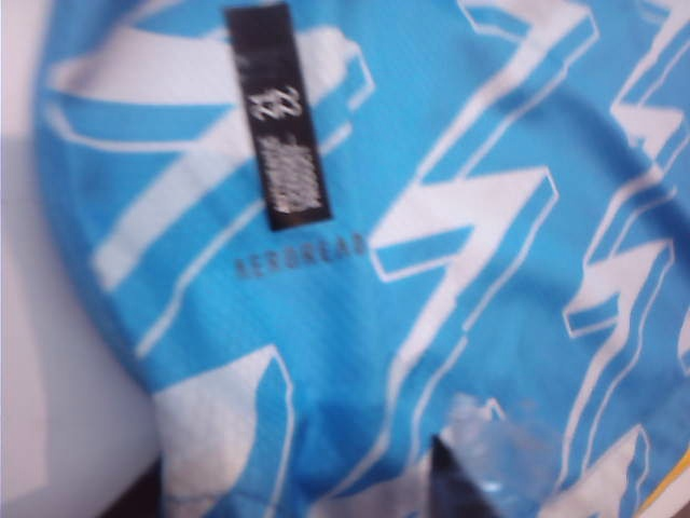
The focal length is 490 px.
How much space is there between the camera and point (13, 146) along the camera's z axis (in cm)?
9.5

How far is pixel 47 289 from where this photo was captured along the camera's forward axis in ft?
0.32

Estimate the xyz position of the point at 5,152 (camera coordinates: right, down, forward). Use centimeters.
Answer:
(-6.6, -2.1, 9.4)

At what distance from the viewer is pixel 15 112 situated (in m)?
0.10

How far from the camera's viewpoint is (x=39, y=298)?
9.6 centimetres

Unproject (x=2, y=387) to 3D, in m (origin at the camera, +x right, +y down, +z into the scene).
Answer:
(-0.065, 0.023, 0.090)

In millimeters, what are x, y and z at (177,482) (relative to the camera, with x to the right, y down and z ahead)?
(-33, 41, 91)

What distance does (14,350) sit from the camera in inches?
3.64

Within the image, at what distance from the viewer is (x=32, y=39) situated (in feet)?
0.32

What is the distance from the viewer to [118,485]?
0.10 meters

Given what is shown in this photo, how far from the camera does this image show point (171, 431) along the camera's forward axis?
104 millimetres

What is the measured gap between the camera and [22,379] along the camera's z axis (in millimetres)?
93
